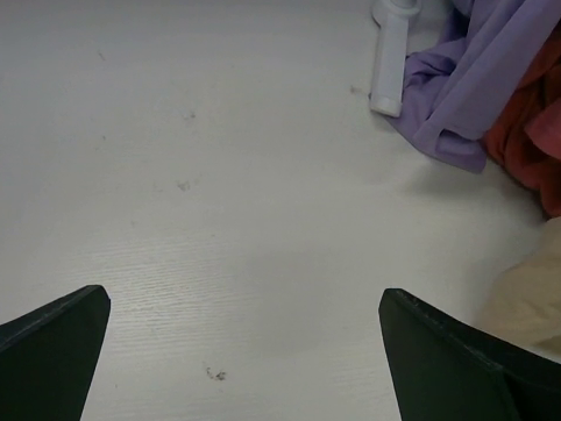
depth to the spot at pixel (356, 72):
564mm.
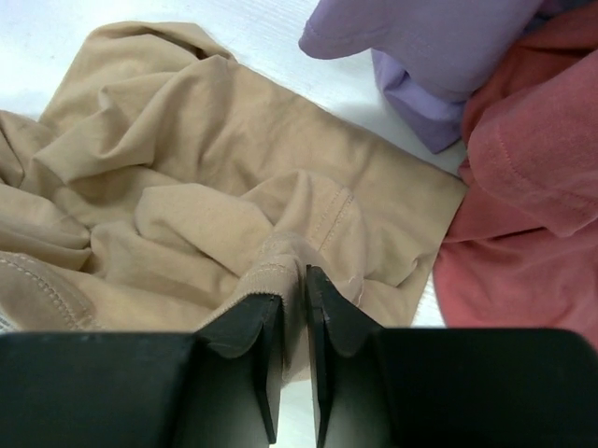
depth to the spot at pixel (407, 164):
250mm.
